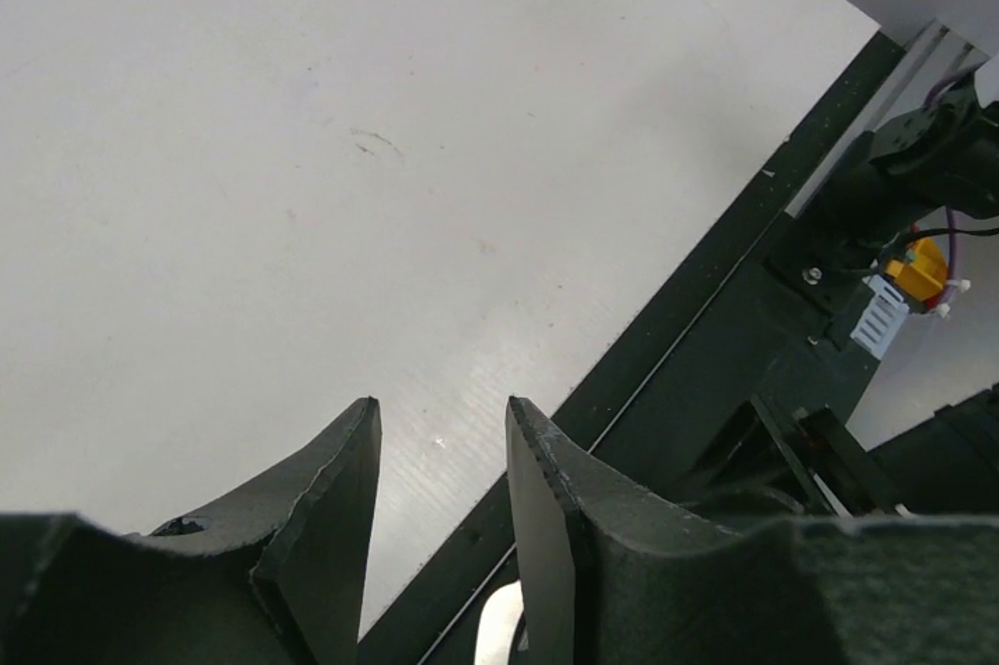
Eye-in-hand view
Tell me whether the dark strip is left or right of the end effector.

To center on the dark strip, the arm must translate left.

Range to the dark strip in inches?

From the viewpoint of this photo, the dark strip is 13.7 inches away.

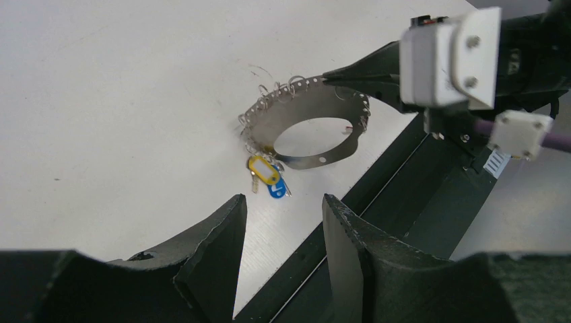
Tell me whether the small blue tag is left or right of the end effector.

To center on the small blue tag, the arm must translate left.

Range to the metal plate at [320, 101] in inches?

From the viewpoint of this photo, the metal plate at [320, 101] is 13.1 inches away.

